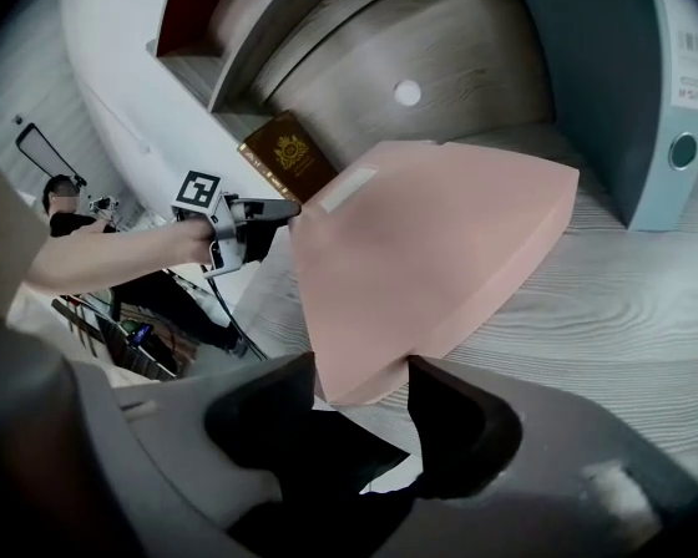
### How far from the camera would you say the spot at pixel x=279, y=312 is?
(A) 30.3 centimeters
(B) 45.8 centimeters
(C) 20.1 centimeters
A

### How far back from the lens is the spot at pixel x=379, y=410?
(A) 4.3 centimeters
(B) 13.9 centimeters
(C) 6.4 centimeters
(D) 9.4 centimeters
B

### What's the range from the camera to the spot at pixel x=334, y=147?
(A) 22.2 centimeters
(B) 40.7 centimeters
B

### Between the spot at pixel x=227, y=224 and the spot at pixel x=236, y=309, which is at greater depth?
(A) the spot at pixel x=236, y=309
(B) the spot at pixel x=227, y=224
A

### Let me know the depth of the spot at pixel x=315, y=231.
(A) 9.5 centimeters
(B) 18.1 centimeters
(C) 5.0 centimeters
B

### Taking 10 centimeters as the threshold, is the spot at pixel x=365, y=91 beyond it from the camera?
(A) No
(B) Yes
B

